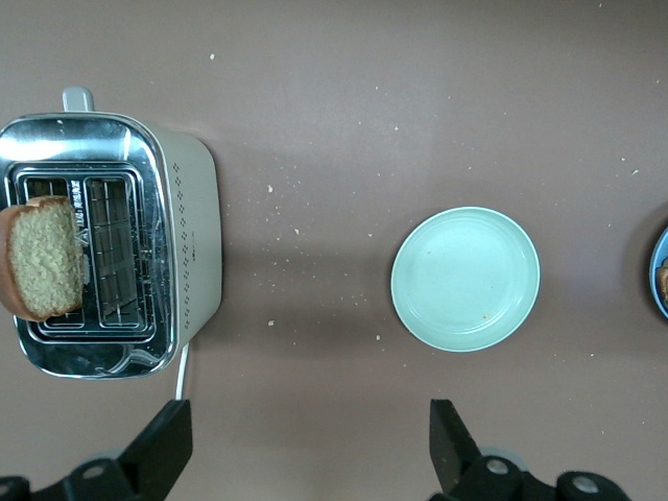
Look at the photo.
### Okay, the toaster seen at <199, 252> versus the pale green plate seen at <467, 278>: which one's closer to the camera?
The toaster

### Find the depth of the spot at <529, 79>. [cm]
50.7 centimetres

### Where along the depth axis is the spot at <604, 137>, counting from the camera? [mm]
520 millimetres

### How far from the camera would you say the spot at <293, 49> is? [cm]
49.9 centimetres

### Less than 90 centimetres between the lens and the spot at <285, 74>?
Yes

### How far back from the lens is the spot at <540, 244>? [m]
0.547 metres

